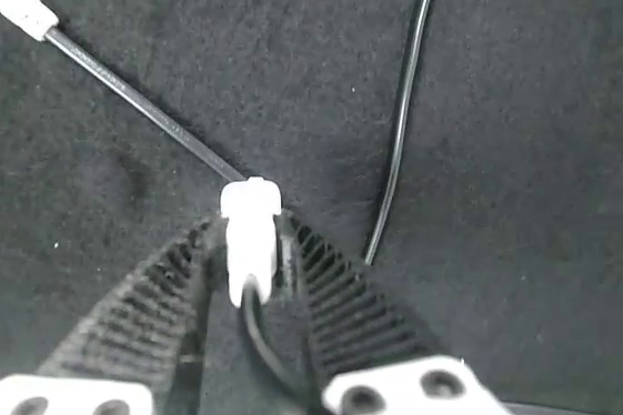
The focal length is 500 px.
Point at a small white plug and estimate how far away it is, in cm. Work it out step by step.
Pixel: (249, 201)
Endpoints: (227, 242), (275, 242)
Apparent size = 275 - 227 = 48 px
Physical size ≈ 1.2 cm
Depth = focal length * physical size / apparent size = 500 * 1.2 / 48 = 12.5 cm
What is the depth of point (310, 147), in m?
0.17
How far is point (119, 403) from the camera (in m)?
0.07
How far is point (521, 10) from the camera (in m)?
0.16
